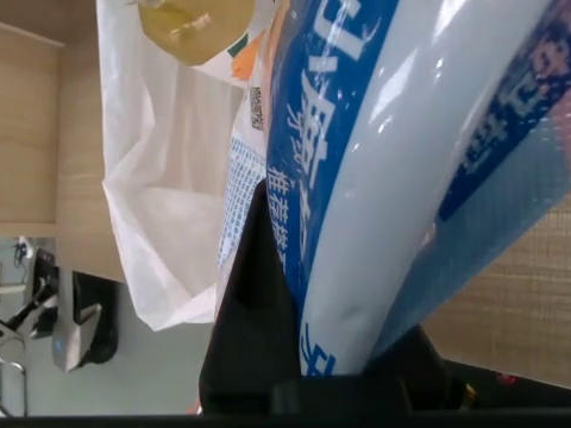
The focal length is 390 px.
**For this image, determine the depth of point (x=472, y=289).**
~22.6 centimetres

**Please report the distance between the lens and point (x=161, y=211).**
~25.2 centimetres

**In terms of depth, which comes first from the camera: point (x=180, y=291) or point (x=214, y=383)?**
point (x=214, y=383)

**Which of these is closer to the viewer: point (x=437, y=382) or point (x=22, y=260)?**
point (x=437, y=382)

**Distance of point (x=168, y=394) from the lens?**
~147.2 centimetres

